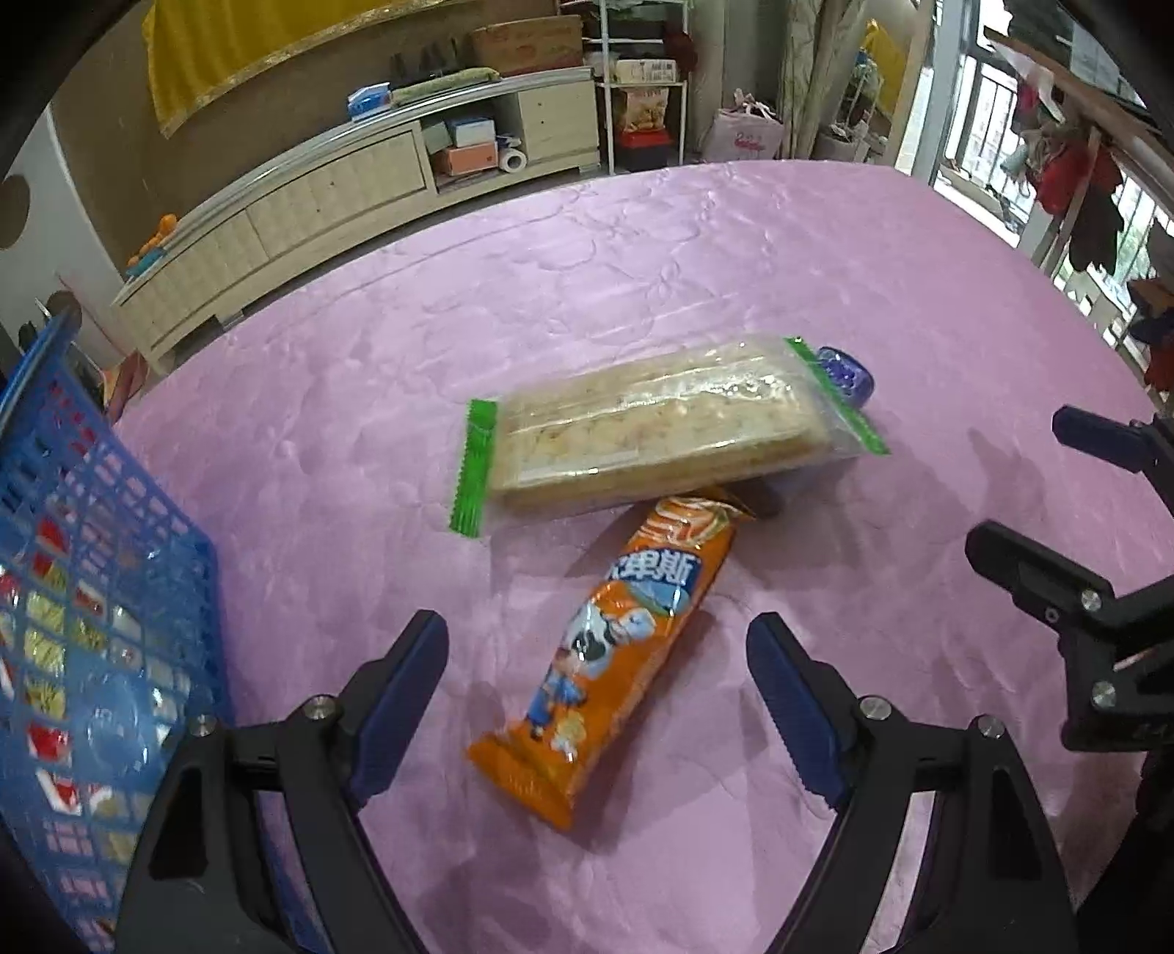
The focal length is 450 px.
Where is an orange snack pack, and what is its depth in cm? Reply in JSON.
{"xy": [624, 652], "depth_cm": 11.3}
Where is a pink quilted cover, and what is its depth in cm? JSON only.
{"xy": [660, 249], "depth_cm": 25.0}
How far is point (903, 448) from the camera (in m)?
0.17
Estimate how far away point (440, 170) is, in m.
1.04
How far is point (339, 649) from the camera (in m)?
0.14
